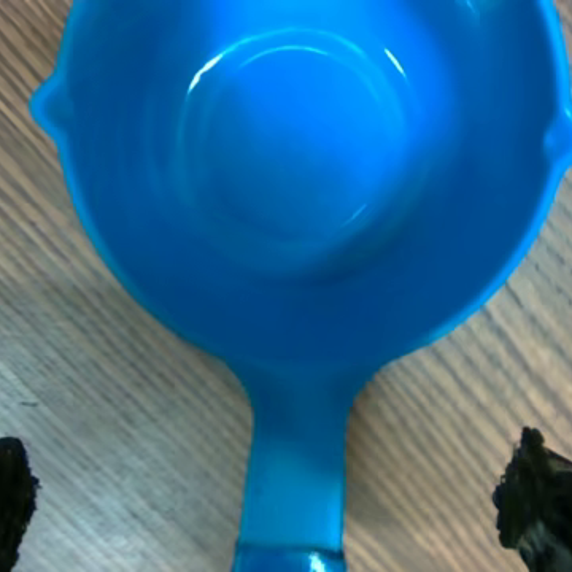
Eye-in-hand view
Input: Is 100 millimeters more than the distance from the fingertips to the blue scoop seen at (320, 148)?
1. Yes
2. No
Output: 1
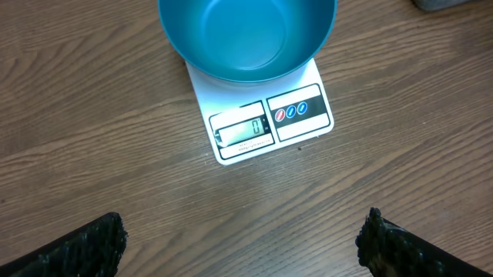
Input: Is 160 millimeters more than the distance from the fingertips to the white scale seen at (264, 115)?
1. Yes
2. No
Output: 2
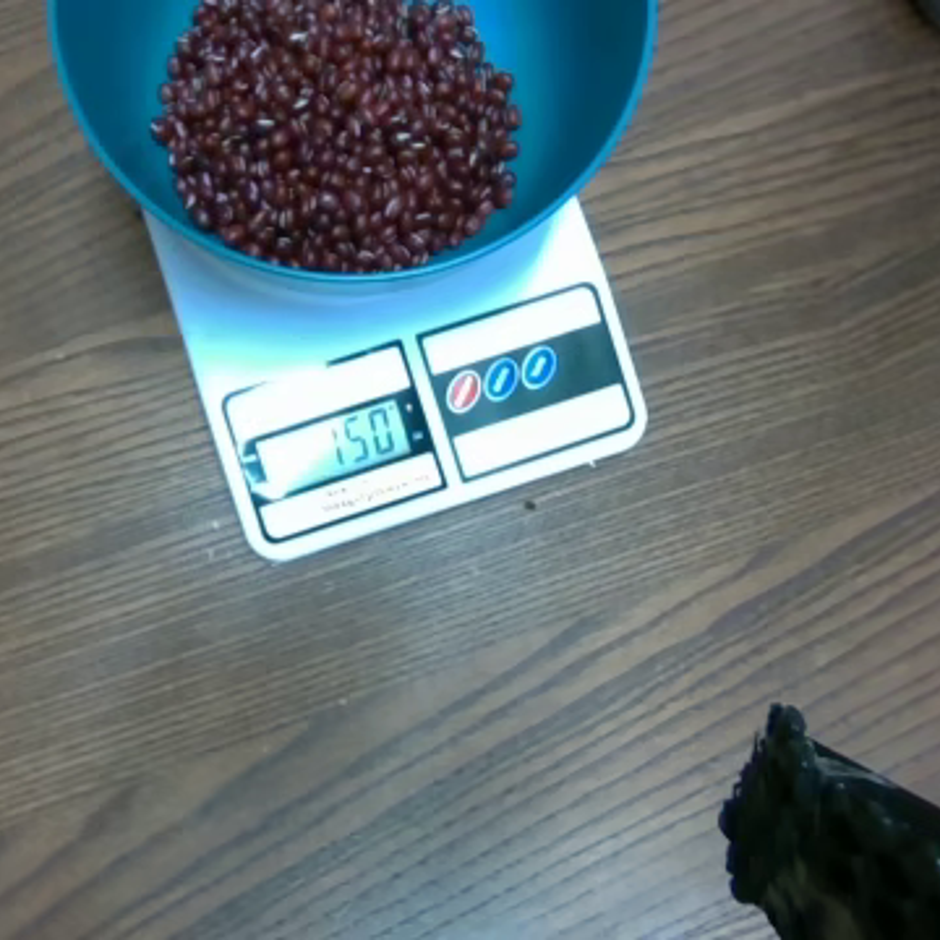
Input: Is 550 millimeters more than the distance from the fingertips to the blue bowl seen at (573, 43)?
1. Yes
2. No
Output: 1
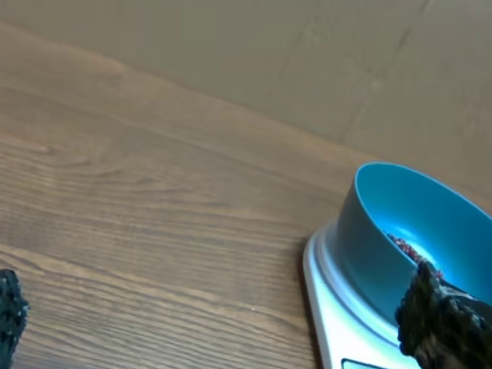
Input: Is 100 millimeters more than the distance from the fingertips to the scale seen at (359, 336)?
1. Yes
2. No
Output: 2
